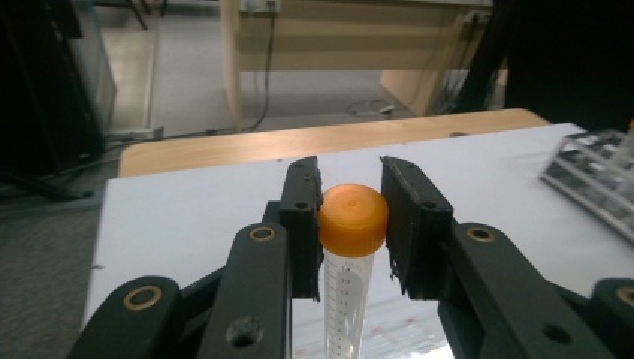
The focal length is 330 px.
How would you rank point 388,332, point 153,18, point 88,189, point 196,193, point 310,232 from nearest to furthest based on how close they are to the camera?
point 310,232 < point 388,332 < point 196,193 < point 88,189 < point 153,18

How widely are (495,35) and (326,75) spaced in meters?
1.274

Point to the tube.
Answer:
(344, 299)

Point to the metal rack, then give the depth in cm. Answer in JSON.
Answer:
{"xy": [598, 175], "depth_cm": 40.6}

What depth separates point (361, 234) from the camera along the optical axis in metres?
0.088

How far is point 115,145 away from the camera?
1515 mm

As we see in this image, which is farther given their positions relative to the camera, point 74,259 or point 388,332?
point 74,259

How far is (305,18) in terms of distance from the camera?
142.9cm

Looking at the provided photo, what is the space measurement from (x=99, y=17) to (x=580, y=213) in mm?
3806

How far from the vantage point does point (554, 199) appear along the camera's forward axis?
43.7cm

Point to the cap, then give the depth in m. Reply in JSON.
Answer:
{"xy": [355, 220], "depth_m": 0.089}

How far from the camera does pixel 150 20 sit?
307.2 cm

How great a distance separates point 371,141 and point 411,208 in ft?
1.542

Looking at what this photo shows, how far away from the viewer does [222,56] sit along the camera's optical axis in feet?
8.295

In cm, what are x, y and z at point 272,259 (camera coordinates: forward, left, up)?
(6.4, 0.9, -1.6)

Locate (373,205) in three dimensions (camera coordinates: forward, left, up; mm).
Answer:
(94, -16, -8)

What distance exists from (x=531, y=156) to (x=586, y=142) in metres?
0.099

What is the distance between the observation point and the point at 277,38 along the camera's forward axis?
1.446 metres

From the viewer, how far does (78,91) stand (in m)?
1.175

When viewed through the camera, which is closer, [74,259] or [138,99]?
[74,259]
